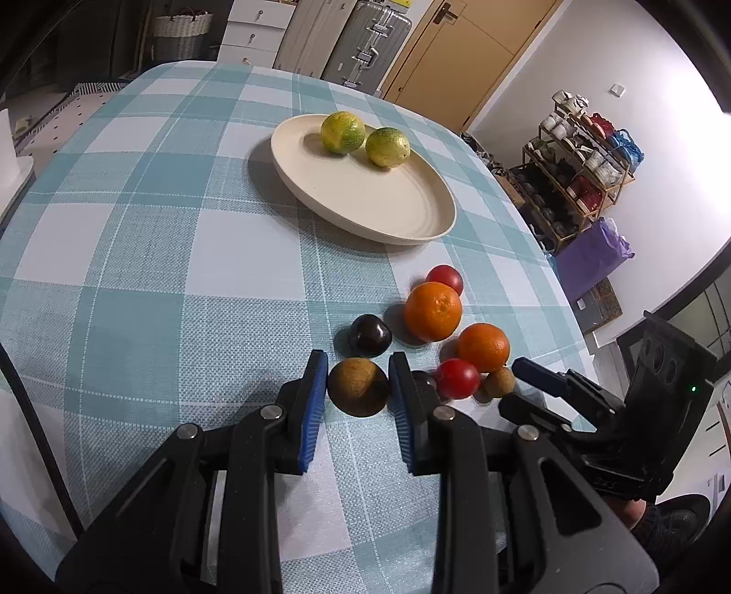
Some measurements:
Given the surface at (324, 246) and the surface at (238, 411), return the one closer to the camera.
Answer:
the surface at (238, 411)
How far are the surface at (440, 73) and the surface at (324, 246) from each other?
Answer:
approximately 236.6cm
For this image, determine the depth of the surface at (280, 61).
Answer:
approximately 116.0cm
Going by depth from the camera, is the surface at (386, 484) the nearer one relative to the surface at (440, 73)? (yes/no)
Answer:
yes
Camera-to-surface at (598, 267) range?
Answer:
approximately 107.1cm
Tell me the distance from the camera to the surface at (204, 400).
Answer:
approximately 11.8cm
